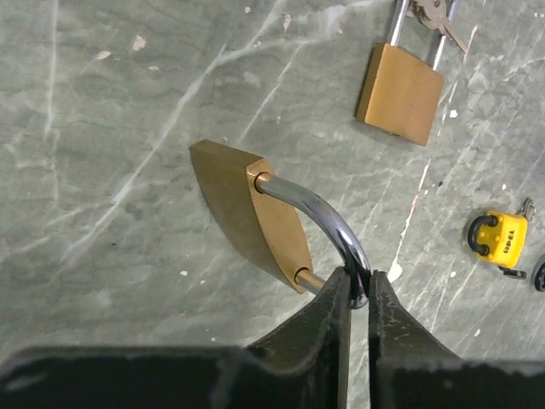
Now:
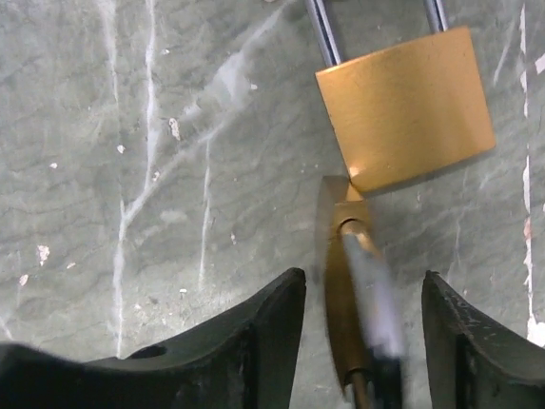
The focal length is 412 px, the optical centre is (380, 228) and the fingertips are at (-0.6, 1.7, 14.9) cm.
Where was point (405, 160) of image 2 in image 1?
[395, 122]
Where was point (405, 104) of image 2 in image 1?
[410, 91]
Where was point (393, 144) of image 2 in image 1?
[396, 109]
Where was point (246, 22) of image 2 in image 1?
out of view
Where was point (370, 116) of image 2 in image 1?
[395, 88]
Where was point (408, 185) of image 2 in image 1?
[380, 142]
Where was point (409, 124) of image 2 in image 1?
[408, 105]
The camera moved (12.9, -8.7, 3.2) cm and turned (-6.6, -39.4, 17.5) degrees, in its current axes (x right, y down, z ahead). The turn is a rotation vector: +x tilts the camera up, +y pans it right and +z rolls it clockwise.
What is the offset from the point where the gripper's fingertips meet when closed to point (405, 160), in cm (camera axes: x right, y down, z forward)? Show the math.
In image 1: (395, 122)
Lens distortion: small
With the camera's turn undone = (395, 122) rotated by (6.6, 39.4, -17.5) degrees = (686, -25)
Parallax in x = 686 - 405 = 281 px
Pixels from centre = 686 - 380 = 306 px
Depth = (focal length × move right - pixels from centre × move ahead) / parallax = (412 × 12.9 - 306 × 3.2) / 281 = (5314.8 - 979.2) / 281 = 4335.6 / 281 = 15.4 cm
Right of the camera = (x - centre x) × depth / focal length = (405 - 380) × 15.4 / 412 = 0.9 cm
Down from the camera = (y - centre y) × depth / focal length = (160 - 228) × 15.4 / 412 = -2.5 cm
From the fingertips = (right, down, depth) - fingertips = (0.9, -2.5, 15.4) - (-0.6, 1.7, 14.9) = (1.5, -4.2, 0.5) cm
Between the fingers? no
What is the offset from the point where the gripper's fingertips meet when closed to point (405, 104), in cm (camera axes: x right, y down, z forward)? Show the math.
In image 1: (410, 91)
Lens distortion: small
With the camera's turn undone = (410, 91) rotated by (6.6, 39.4, -17.5) degrees = (697, -79)
Parallax in x = 697 - 405 = 292 px
Pixels from centre = 697 - 380 = 317 px
Depth = (focal length × move right - pixels from centre × move ahead) / parallax = (412 × 12.9 - 317 × 3.2) / 292 = (5314.8 - 1014.4) / 292 = 4300.4 / 292 = 14.7 cm
Right of the camera = (x - centre x) × depth / focal length = (405 - 380) × 14.7 / 412 = 0.9 cm
Down from the camera = (y - centre y) × depth / focal length = (104 - 228) × 14.7 / 412 = -4.4 cm
From the fingertips = (right, down, depth) - fingertips = (0.9, -4.4, 14.7) - (-0.6, 1.7, 14.9) = (1.5, -6.1, -0.2) cm
Between the fingers? no
